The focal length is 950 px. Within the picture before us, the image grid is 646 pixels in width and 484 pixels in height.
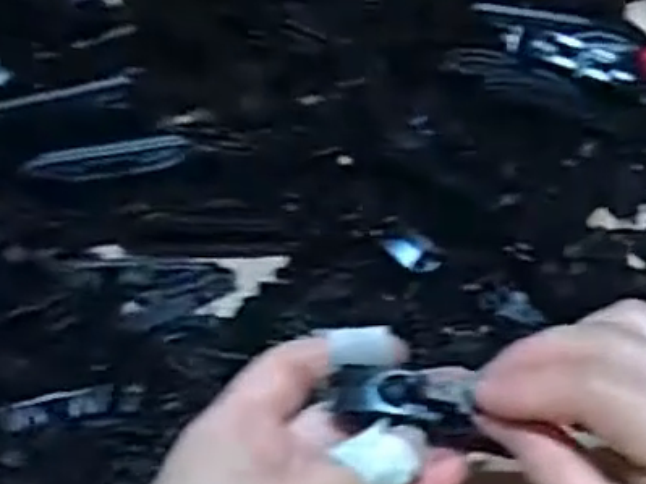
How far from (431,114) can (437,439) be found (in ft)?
0.709

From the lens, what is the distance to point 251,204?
1.535 ft

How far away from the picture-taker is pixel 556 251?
40.2cm

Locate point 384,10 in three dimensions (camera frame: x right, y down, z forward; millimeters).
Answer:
(38, -126, 548)

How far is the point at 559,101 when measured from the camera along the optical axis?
0.480m

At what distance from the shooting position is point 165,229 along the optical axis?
1.508 feet

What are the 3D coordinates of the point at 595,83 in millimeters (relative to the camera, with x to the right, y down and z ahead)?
(141, -83, 485)

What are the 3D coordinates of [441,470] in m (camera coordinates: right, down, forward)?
(0.038, 0.074, 0.303)

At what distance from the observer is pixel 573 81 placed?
1.590ft

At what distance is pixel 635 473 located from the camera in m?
0.251

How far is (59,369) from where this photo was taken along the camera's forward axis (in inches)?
15.21

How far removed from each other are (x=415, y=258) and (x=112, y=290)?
0.407ft

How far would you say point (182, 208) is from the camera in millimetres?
467

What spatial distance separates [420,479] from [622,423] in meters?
0.077

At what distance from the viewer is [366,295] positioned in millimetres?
400

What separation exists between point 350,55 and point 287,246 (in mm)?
125
